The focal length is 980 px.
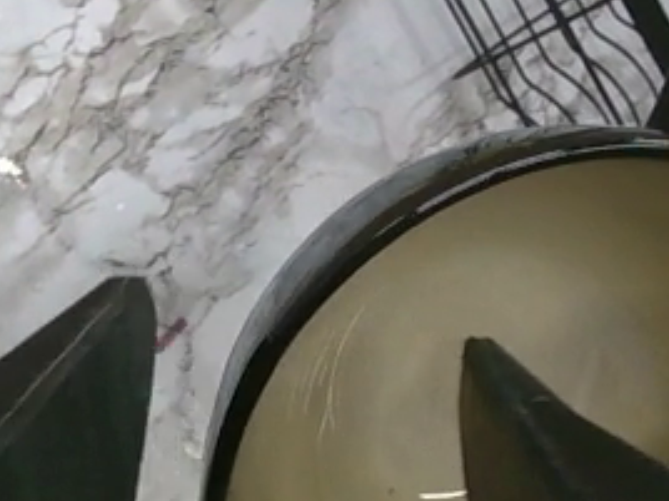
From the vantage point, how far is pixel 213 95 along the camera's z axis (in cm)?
43.5

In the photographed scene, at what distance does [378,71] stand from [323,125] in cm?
4.9

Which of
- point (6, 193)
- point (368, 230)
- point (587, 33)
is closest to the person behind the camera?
point (368, 230)

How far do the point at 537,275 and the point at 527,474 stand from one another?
0.064 meters

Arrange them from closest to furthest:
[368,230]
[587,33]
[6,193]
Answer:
[368,230]
[6,193]
[587,33]

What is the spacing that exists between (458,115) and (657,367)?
1.165 feet

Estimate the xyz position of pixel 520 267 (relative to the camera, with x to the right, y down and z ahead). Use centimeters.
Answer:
(3.1, 0.3, 16.3)

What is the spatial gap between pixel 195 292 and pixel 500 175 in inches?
11.13

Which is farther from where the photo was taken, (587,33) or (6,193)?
(587,33)

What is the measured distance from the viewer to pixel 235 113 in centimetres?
43.9

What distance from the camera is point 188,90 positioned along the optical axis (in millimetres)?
427

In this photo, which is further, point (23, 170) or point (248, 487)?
point (23, 170)

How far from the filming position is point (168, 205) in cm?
41.1

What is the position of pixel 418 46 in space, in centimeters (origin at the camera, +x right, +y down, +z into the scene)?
(4.4, -10.7, 51.2)

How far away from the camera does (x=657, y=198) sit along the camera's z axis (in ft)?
0.504

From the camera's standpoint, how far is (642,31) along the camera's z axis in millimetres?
383

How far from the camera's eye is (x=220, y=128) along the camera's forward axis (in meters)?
0.433

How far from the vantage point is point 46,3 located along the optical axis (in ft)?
1.305

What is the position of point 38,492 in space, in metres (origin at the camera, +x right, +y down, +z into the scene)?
(-0.032, 0.026, 0.105)

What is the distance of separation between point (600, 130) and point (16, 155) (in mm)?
282

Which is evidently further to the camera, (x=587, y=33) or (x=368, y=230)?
(x=587, y=33)

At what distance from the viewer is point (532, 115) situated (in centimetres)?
55.2

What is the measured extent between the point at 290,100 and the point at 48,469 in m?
0.361
